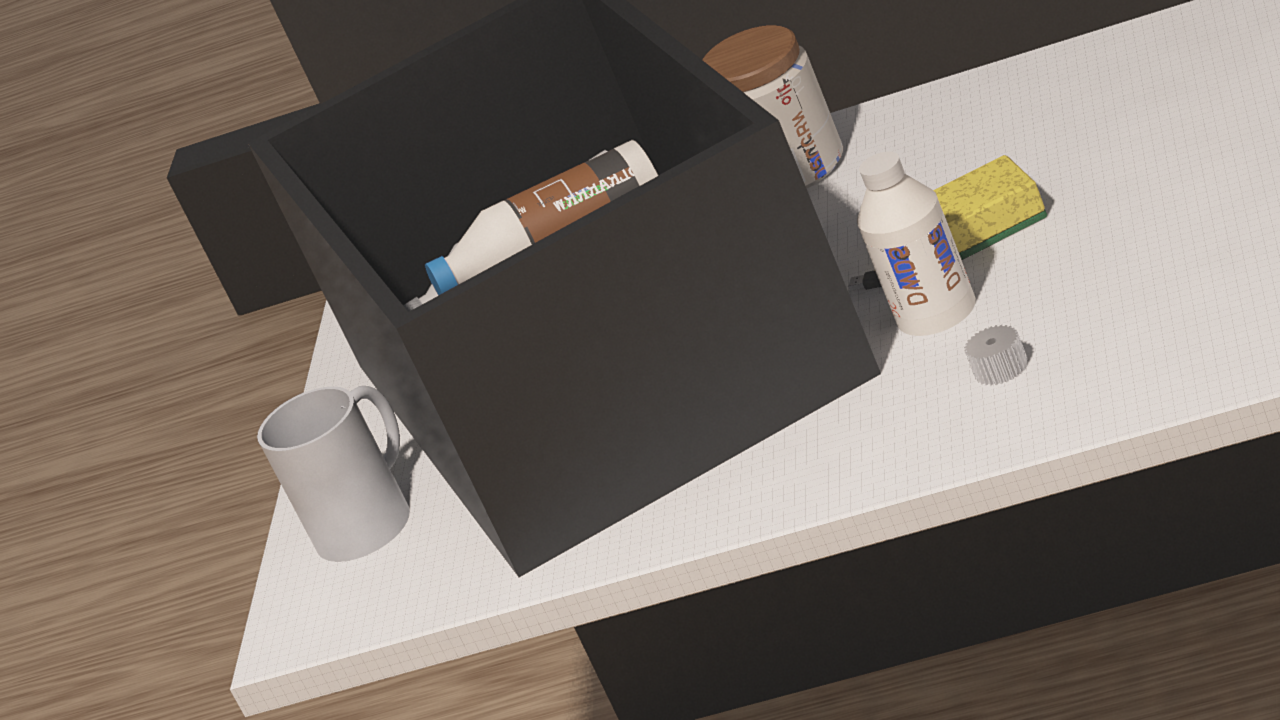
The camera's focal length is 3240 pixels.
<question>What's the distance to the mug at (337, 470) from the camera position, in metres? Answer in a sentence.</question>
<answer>Looking through the camera, the mug at (337, 470) is about 2.35 meters away.</answer>
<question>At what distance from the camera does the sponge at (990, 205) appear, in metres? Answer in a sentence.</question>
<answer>Measured from the camera, the sponge at (990, 205) is 2.41 meters away.</answer>
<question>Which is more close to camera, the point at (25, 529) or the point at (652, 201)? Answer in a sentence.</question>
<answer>From the camera's viewpoint, the closer of the point at (25, 529) and the point at (652, 201) is the point at (652, 201).</answer>
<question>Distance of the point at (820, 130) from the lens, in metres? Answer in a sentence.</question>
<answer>The point at (820, 130) appears at a camera distance of 2.59 meters.</answer>
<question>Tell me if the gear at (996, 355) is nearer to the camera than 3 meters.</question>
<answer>Yes</answer>
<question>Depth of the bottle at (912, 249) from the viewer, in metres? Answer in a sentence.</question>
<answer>The bottle at (912, 249) has a depth from the camera of 2.31 meters.</answer>
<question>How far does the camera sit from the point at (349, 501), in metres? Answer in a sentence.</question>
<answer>Relative to the camera, the point at (349, 501) sits at a depth of 2.37 meters.</answer>
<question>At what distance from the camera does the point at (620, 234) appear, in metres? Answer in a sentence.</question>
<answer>The z-distance from the camera to the point at (620, 234) is 2.21 meters.</answer>
